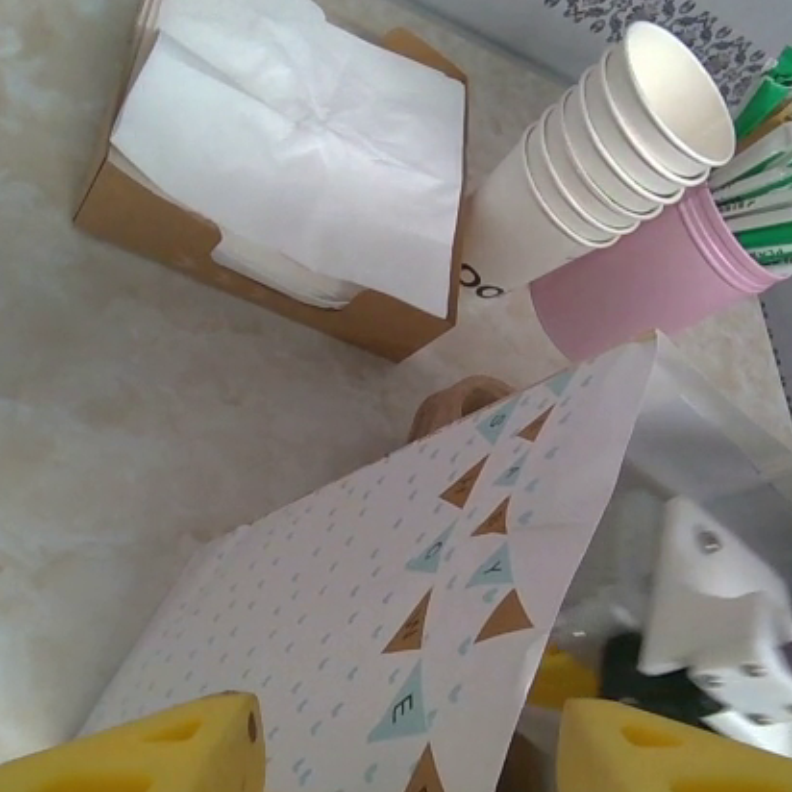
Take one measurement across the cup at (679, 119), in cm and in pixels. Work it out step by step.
Real span: about 7.8 cm
Endpoints: (623, 42), (714, 166)
Span in the image = sqrt((714 - 623)^2 + (166 - 42)^2) = 154 px
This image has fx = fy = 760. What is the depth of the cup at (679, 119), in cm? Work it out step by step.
Distance = focal length * real span / span in the image = 760 * 7.8 / 154 = 38.5 cm
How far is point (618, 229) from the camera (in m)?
0.45
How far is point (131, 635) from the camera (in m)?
0.34
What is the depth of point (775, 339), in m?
0.87
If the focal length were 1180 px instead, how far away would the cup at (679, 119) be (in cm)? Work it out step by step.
Distance = focal length * real span / span in the image = 1180 * 7.8 / 154 = 59.8 cm
